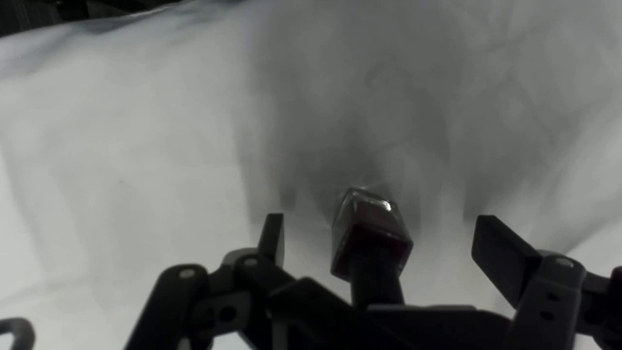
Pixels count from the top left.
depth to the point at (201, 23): 16.4 cm
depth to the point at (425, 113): 16.7 cm
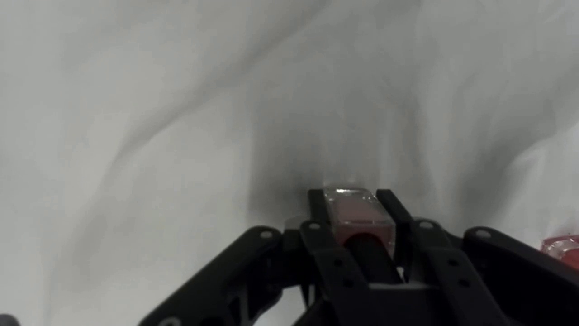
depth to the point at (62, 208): 17.5 cm
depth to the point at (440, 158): 17.6 cm
